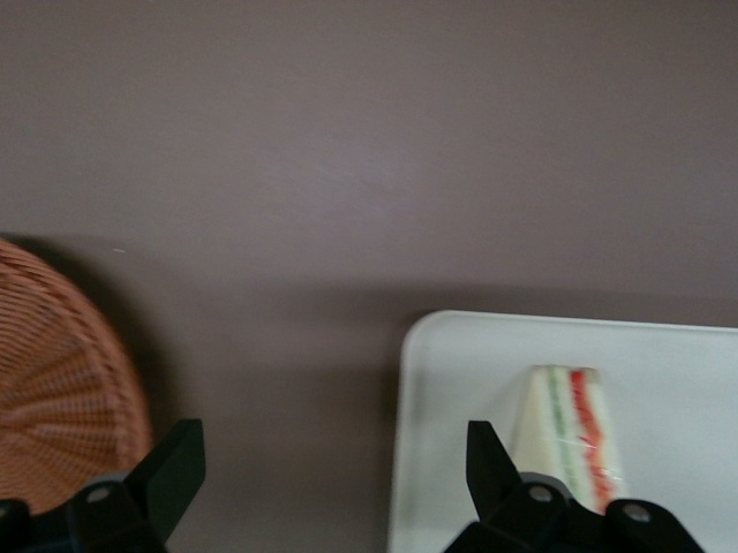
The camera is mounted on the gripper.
**Question:** i need the depth for point column 177, row 146
A) 329 mm B) 175 mm
**Answer:** A) 329 mm

**Question:** Compared with point column 537, row 523, is point column 585, row 467 farther from the camera?
A) No B) Yes
**Answer:** B) Yes

**Question:** I'm checking: point column 544, row 272 further than 760 mm from the camera?
A) No B) Yes
**Answer:** A) No

**Question:** How far back from the lens is point column 635, row 69?
A) 1047 mm B) 580 mm C) 1889 mm D) 322 mm
**Answer:** D) 322 mm

**Question:** Depth to point column 38, row 113, please.
A) 327 mm B) 796 mm C) 510 mm D) 209 mm
**Answer:** A) 327 mm

**Question:** What depth does the camera see point column 122, row 173 at?
A) 330 mm B) 180 mm
**Answer:** A) 330 mm

